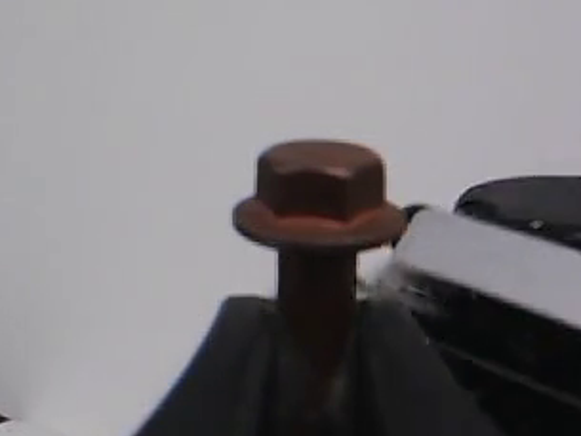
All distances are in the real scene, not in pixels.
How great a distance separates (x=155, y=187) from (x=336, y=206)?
63.8 cm

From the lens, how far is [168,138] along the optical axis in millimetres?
719

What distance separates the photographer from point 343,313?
110 mm

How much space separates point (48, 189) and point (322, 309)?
69.1cm

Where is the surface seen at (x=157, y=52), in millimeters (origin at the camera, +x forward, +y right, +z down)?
(703, -101, -125)

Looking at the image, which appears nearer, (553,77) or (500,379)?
(500,379)

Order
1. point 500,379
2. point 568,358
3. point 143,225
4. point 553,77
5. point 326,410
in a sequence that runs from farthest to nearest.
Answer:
point 143,225 > point 553,77 > point 500,379 > point 568,358 > point 326,410

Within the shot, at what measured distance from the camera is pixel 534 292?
19.7 cm

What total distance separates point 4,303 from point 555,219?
2.224ft

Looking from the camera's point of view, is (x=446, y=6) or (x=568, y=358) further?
(x=446, y=6)

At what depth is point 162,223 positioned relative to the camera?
2.424 ft

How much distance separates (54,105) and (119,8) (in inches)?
3.96

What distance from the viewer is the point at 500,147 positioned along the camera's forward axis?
621mm

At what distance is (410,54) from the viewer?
0.63m

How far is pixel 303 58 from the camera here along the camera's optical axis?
0.66 meters

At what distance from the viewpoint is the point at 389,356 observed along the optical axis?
10.0 centimetres

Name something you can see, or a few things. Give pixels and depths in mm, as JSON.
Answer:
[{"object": "bolt", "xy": [319, 200], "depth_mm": 107}]

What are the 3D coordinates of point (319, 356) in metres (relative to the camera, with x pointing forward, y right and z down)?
(0.111, 0.003, 0.016)
